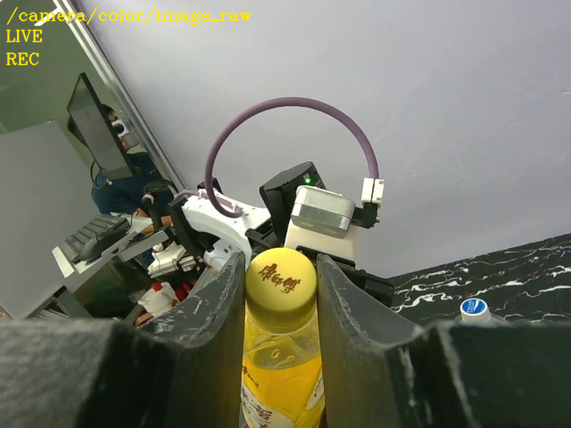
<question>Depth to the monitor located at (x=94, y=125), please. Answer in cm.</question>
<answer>73.5</answer>
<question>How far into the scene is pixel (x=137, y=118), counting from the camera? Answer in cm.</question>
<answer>80.5</answer>
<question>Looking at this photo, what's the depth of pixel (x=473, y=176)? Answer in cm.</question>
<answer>74.3</answer>
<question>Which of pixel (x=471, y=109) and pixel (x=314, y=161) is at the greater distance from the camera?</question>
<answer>pixel (x=314, y=161)</answer>
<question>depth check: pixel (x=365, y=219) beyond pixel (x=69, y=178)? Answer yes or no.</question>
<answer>no</answer>
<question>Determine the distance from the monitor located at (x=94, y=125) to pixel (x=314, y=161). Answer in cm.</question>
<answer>48.1</answer>
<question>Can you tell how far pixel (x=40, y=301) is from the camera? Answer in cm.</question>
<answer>200.0</answer>
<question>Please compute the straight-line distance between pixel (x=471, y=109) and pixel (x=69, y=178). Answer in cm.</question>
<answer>247.6</answer>
